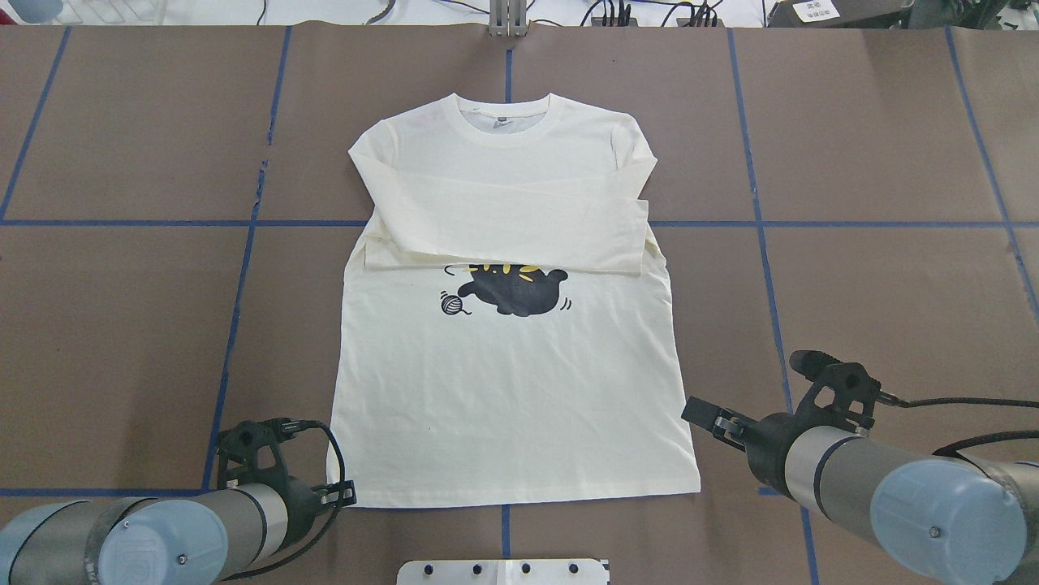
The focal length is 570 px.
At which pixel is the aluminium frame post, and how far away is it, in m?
(508, 18), 0.991 m
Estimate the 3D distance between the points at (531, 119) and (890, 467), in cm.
74.2
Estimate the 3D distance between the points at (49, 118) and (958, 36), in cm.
159.8
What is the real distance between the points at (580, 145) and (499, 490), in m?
0.557
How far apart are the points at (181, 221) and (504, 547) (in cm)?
69.6
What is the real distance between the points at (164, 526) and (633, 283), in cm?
64.5
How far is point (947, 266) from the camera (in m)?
0.882
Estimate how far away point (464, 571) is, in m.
0.709
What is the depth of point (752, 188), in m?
0.929
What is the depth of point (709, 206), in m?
0.912
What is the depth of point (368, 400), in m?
0.796
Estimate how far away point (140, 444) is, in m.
0.767
